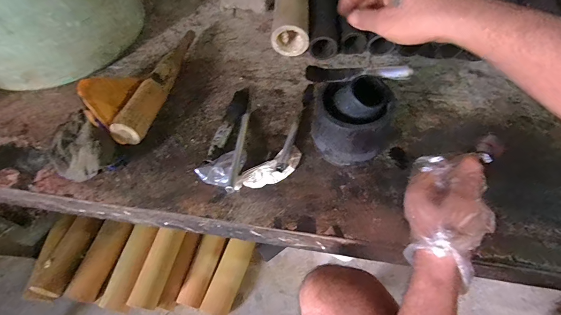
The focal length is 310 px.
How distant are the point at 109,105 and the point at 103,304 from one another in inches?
22.61

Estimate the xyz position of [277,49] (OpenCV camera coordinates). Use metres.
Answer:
(-0.005, -0.215, 0.608)

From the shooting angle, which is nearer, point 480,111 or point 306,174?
point 306,174

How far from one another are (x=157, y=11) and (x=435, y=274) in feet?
2.536

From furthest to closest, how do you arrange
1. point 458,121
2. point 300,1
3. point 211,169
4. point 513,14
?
point 300,1 → point 458,121 → point 211,169 → point 513,14

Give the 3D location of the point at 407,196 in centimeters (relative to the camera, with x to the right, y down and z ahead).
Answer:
(14.3, 4.4, 34.3)

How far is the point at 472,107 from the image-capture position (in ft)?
1.741

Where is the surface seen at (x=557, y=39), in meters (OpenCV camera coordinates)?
(0.216, -0.092, 0.239)

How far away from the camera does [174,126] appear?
1.750 ft

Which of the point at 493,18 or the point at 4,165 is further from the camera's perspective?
the point at 4,165

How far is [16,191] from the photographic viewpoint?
0.486 metres

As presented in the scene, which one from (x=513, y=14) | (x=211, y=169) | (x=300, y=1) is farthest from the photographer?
(x=300, y=1)

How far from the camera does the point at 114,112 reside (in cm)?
49.8

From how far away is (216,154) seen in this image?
48.0cm

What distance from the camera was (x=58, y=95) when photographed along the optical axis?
0.575 m

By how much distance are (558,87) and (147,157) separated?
0.516m

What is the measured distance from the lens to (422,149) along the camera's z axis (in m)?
0.490

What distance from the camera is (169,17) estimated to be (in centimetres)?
71.7

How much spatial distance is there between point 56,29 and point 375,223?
59.6 centimetres

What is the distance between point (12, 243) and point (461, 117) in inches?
48.55

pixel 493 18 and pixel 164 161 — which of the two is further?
pixel 164 161

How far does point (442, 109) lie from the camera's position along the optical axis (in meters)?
0.531

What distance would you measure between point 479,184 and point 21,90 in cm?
75.6
